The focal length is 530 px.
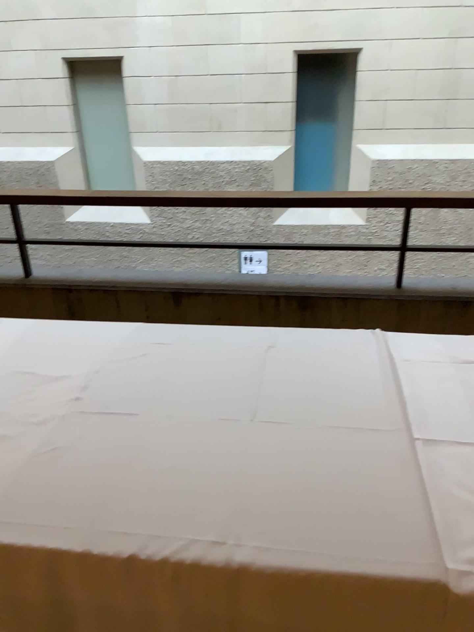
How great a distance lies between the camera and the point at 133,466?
1091mm

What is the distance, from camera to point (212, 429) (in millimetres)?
1193

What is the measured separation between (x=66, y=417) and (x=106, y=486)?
0.27 m

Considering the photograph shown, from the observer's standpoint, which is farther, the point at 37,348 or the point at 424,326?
the point at 424,326

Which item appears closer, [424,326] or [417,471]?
[417,471]

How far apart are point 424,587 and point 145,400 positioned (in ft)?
2.40

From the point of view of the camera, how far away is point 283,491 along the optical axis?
3.34 ft

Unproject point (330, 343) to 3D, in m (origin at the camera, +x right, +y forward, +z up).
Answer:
(0.27, 1.51, -0.10)

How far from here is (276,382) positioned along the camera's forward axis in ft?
4.44

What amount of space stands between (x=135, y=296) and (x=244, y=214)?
665mm

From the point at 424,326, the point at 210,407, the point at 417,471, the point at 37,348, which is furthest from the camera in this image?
the point at 424,326

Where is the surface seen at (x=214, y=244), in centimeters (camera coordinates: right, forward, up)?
(-10, 252, 31)

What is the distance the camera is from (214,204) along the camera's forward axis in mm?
2455

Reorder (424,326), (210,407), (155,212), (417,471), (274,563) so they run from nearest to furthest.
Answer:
1. (274,563)
2. (417,471)
3. (210,407)
4. (424,326)
5. (155,212)

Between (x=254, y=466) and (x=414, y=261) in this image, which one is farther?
(x=414, y=261)

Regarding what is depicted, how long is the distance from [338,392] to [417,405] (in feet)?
0.61

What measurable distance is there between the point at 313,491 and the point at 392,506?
147mm

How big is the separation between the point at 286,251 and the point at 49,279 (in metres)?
1.19

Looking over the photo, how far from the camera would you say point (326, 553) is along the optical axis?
0.89 m

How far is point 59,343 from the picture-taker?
157 cm

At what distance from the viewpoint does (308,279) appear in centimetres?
251

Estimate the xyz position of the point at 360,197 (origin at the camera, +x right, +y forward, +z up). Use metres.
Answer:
(0.56, 2.37, 0.50)

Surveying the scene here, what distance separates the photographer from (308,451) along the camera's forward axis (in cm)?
111
